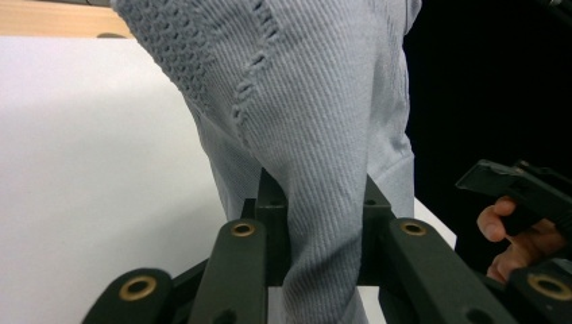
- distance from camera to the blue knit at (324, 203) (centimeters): 7.4
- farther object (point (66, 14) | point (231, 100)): point (66, 14)
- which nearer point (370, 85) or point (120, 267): point (370, 85)
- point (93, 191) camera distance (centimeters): 23.2
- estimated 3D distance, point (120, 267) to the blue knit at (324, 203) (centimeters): 19.5
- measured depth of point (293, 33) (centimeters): 7.0
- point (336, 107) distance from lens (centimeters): 7.2
